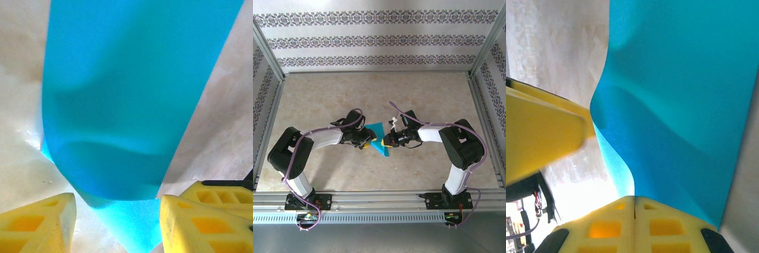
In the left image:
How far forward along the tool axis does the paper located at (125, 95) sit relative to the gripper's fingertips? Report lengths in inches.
1 in
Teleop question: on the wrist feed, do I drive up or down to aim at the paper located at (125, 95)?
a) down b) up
b
